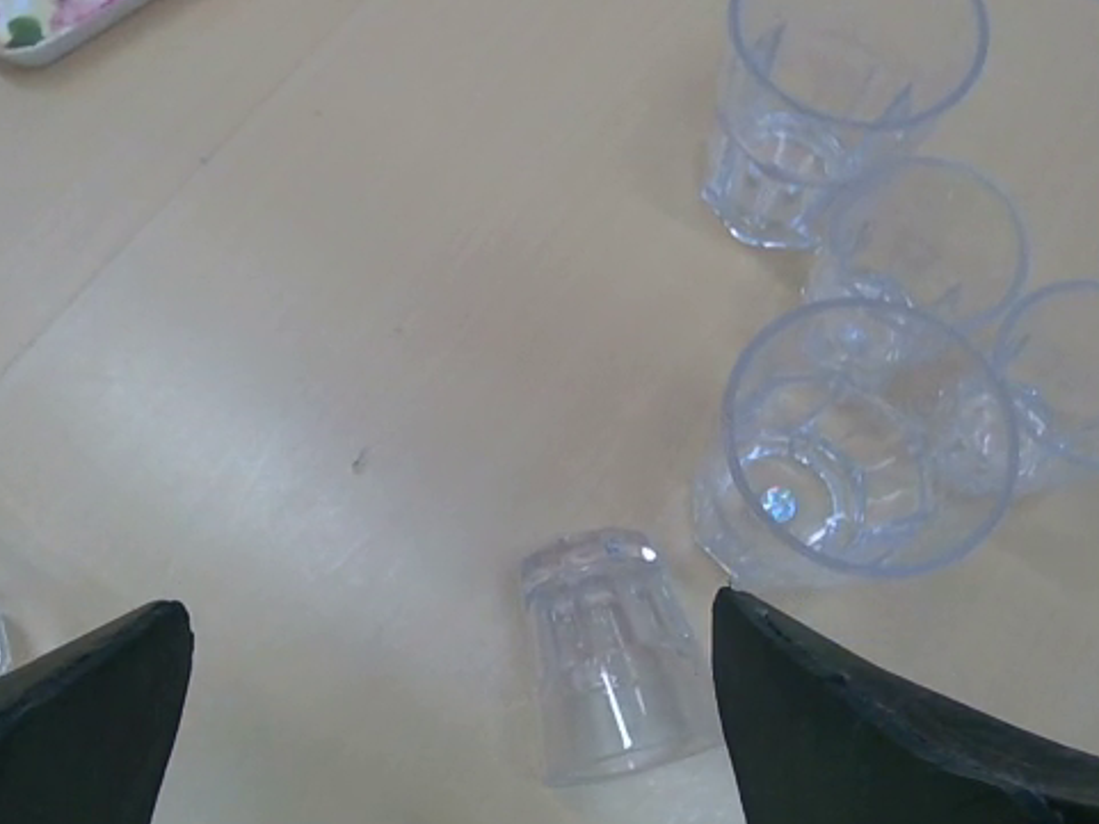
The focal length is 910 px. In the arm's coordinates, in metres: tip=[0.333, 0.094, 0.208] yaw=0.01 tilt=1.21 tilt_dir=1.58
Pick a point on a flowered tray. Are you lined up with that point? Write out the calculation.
Flowered tray: at (30, 3)
Spot straight below the gripper: (467, 720)
Offset right in the image ≈ -0.196 m
Offset up in the image ≈ 0.313 m
Image right, in the arm's axes = (cos(yaw), sin(yaw)) = (cos(0.01), sin(0.01)) = (1.000, 0.010)
Image up, in the arm's axes = (-sin(yaw), cos(yaw)) = (-0.010, 1.000)
Move = offset right × image right + offset up × image up = -0.196 × (1.000, 0.010) + 0.313 × (-0.010, 1.000) = (-0.199, 0.311) m
Goal = tip + move = (0.333, 0.094) + (-0.199, 0.311) = (0.134, 0.405) m
Distance to move = √((-0.199)² + 0.311²) = 0.369 m
Lined up (within 0.02 m)? 0.369 ≥ 0.02, so no
